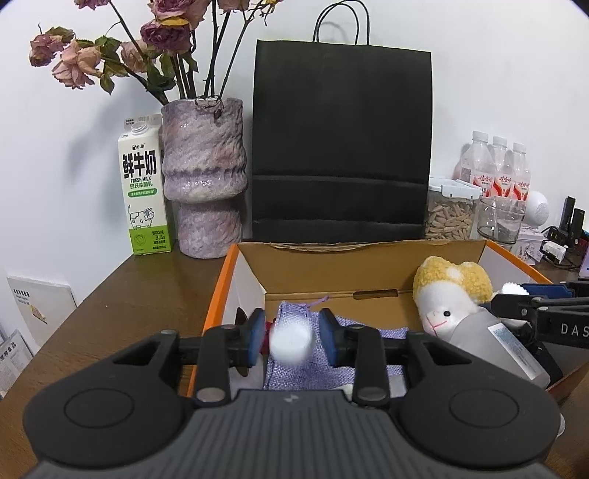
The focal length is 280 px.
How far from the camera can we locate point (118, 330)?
0.25 meters

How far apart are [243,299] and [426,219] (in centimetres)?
31.3

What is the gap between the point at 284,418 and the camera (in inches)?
2.02

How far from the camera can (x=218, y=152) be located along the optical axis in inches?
13.88

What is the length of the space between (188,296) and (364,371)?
11.61 inches

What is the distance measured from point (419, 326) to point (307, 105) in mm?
307

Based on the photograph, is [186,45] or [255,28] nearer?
[186,45]

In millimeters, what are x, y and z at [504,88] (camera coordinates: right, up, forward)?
(455, 341, 382)

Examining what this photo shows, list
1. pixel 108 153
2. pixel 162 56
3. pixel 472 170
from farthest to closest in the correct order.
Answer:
pixel 108 153 → pixel 472 170 → pixel 162 56

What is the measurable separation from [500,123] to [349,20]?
0.37m

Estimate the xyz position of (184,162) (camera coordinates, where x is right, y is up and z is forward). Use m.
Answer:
(-0.148, 0.116, 0.345)

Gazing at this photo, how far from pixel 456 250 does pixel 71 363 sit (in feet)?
1.51

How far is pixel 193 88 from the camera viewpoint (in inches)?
12.44

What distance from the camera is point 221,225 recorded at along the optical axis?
409 mm

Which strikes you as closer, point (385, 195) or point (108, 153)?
point (385, 195)

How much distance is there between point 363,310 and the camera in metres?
0.30

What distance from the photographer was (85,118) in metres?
0.43

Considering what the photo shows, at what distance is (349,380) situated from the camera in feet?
0.61

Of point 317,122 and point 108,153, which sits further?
point 108,153

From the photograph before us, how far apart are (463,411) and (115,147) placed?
2.053 feet

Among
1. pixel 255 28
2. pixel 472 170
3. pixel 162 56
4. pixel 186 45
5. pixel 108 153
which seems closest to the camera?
pixel 186 45

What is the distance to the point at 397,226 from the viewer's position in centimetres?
38.9

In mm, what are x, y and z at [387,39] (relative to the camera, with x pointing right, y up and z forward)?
(172, 377, 373)
